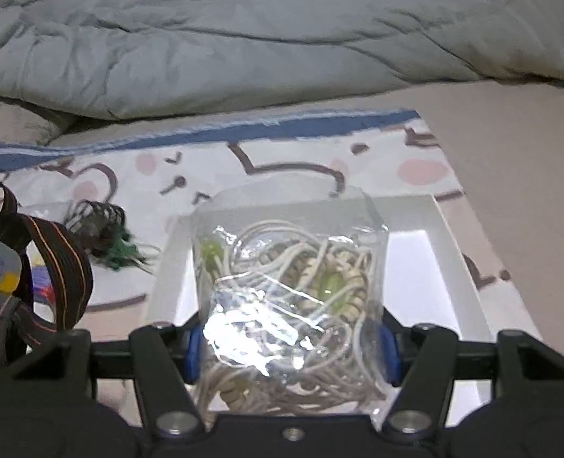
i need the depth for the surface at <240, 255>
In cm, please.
13.4 cm.
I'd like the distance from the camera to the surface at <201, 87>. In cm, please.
66.7 cm.
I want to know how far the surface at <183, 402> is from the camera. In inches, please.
2.5 in.
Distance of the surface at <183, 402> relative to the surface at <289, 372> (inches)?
2.1 in.
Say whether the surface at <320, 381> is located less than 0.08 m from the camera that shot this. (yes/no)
No.
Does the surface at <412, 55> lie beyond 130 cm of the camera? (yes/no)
No.
